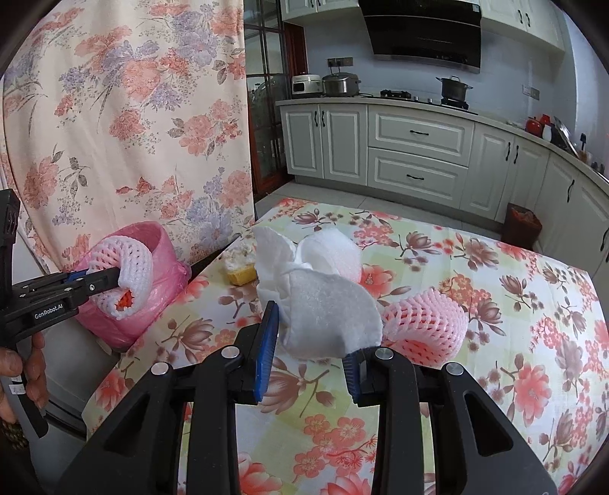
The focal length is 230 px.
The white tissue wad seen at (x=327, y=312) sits 10 centimeters from the camera.
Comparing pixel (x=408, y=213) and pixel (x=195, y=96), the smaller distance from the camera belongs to pixel (x=195, y=96).
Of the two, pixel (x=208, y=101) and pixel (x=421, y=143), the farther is pixel (x=421, y=143).
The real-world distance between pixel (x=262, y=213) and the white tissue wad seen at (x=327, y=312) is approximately 174 centimeters.
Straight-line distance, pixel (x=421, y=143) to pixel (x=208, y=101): 135 centimeters.
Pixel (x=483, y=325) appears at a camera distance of 23 centimeters.
